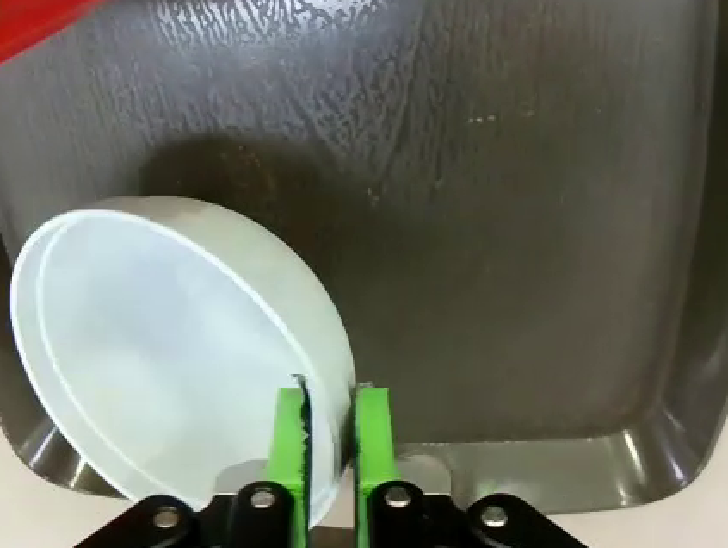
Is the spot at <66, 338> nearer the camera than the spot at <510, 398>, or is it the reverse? spot at <66, 338>
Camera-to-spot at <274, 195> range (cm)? 19.2
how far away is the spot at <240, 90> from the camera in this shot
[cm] 17.5
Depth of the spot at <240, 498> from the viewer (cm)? 10.3
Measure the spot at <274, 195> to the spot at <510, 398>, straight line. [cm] 11.5
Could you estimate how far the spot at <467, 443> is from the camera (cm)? 24.2
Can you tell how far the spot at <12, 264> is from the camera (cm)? 21.5
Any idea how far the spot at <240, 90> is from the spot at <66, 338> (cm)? 9.3
